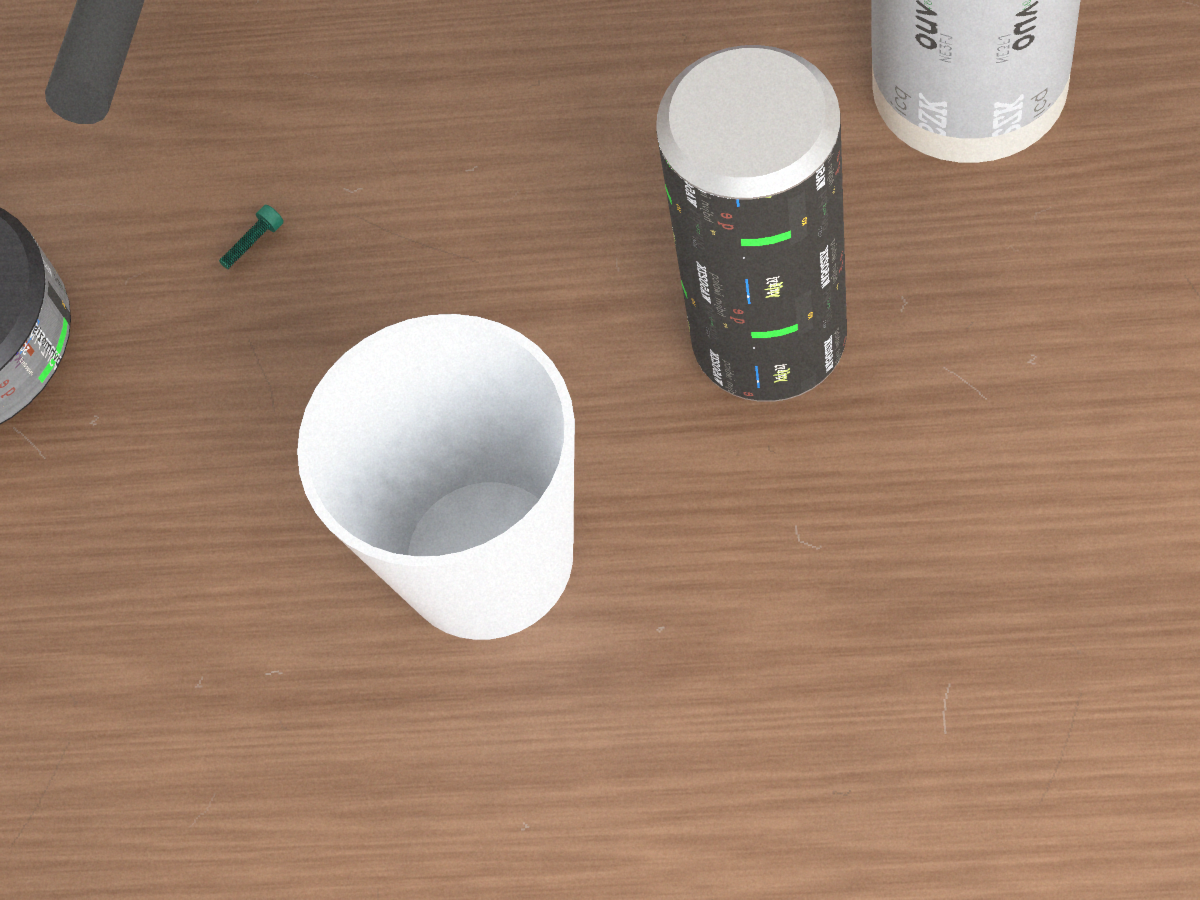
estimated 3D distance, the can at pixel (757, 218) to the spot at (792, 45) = 191 mm
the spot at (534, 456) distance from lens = 683 mm
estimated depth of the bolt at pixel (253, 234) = 762 mm
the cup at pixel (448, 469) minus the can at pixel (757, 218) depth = 92 mm
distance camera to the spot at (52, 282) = 744 mm
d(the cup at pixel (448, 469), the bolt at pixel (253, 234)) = 129 mm
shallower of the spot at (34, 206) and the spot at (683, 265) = the spot at (683, 265)
